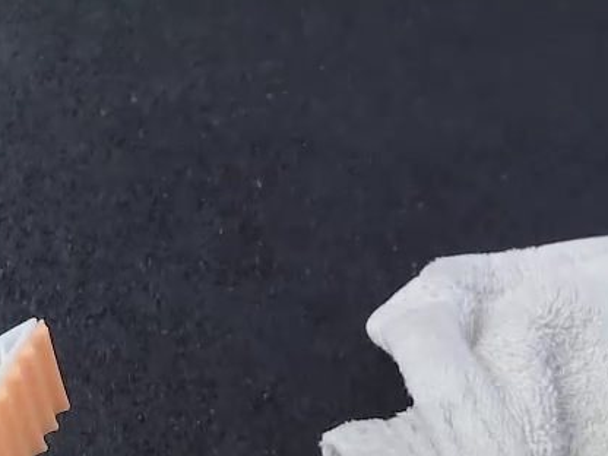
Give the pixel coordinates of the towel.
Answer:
(570,389)

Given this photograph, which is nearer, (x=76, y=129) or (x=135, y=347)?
(x=135, y=347)

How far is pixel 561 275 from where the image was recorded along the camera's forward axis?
0.688 feet

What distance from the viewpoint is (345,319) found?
20.8 cm

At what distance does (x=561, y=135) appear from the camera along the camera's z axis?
24.3 centimetres

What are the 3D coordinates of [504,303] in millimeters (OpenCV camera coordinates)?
(52, 20, 204)

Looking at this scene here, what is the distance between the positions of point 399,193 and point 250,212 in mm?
42

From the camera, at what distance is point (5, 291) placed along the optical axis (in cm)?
20.1

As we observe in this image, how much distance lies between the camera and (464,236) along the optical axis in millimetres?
222

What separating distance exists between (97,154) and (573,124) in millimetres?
147

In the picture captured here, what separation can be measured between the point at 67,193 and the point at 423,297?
0.101m

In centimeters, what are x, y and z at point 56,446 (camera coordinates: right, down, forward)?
(-6.3, 5.4, 18.4)

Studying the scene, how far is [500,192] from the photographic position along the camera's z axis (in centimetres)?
23.0

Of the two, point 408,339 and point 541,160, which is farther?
point 541,160

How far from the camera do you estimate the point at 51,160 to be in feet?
0.723

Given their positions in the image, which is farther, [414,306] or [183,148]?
[183,148]

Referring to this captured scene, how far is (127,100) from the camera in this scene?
9.14 inches

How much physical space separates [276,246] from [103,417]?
0.216 feet
